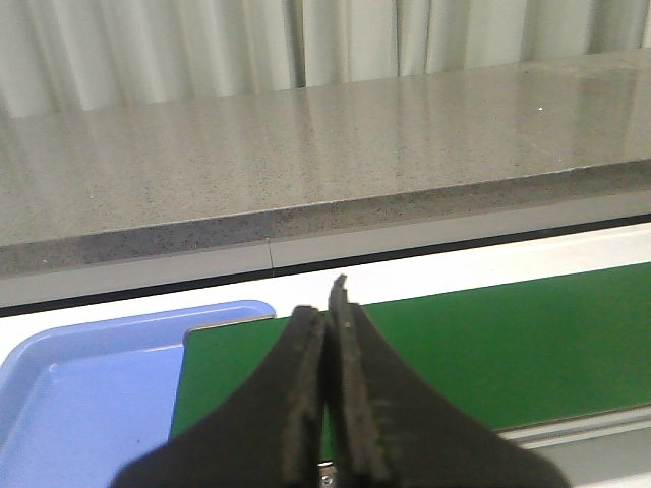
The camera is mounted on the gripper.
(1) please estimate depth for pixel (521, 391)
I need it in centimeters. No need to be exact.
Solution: Maybe 34 cm.
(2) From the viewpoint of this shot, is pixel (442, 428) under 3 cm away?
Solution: no
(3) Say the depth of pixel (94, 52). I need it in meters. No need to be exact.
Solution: Its depth is about 1.01 m.
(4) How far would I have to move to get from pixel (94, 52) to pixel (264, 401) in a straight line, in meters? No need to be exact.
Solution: 1.11 m or so.
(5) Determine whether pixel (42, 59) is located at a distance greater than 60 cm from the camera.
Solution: yes
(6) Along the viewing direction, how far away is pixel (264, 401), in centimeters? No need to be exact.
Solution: Estimated at 7 cm.
